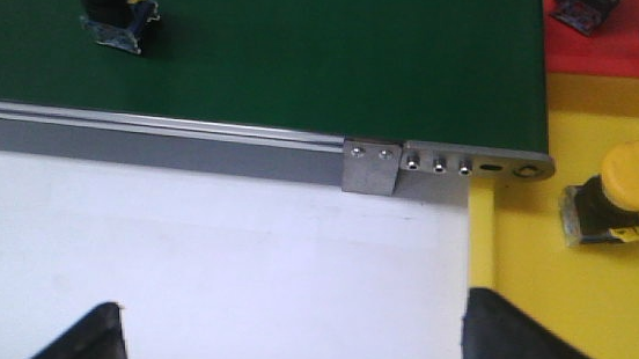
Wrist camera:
> Suppose a robot drags the red tray near (614, 51) a little to the right. Relative to the image, is that toward the centre or away from the centre?
Away from the centre
> Of the two upright gridlines in a rule-of-thirds overlay, which one, left or right, is closer to the yellow button near (632, 165)?
Right
